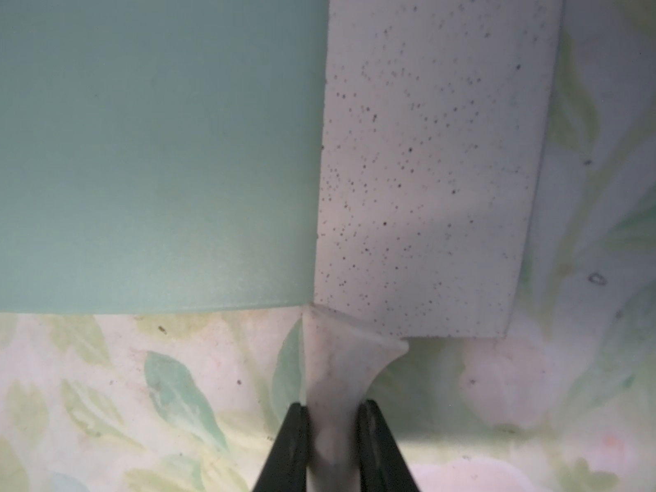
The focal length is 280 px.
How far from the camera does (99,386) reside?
0.113 m

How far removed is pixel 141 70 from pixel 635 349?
0.190 meters

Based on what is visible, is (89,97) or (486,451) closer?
(89,97)

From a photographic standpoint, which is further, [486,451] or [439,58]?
[486,451]

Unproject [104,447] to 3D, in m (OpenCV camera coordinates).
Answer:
(-0.099, 0.083, 0.118)

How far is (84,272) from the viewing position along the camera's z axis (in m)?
0.100

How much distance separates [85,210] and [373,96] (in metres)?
0.104

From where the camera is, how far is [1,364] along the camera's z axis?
0.371 feet

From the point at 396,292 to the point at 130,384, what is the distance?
0.114 m

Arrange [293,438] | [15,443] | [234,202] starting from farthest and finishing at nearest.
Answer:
[15,443] → [234,202] → [293,438]

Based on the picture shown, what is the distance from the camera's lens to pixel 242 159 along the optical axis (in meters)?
0.090

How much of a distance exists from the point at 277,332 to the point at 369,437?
0.159 ft

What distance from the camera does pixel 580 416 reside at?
0.106 m

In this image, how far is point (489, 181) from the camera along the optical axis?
89mm

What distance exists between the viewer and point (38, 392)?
4.51 inches

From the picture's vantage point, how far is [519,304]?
0.100m

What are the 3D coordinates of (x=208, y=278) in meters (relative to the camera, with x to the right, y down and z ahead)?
(-0.043, 0.011, 0.099)

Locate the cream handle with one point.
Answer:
(333, 383)
